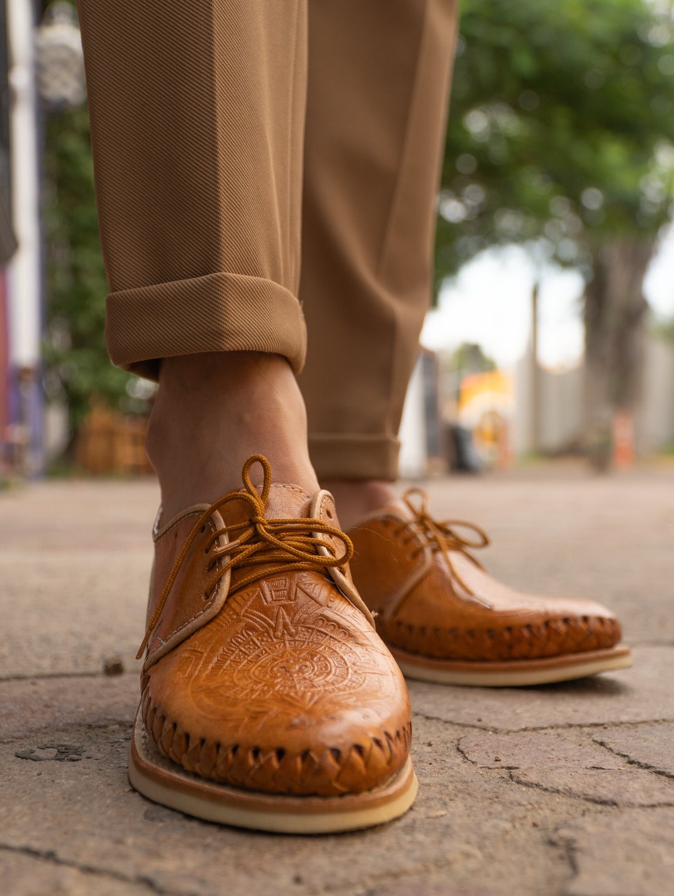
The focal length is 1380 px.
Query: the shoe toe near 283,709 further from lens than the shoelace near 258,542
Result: no
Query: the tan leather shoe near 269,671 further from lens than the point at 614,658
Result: no
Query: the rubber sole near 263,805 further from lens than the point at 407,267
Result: no
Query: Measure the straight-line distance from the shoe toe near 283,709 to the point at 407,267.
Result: About 389 mm.
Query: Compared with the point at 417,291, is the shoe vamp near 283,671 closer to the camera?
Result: yes
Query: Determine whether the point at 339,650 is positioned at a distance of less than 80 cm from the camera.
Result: yes
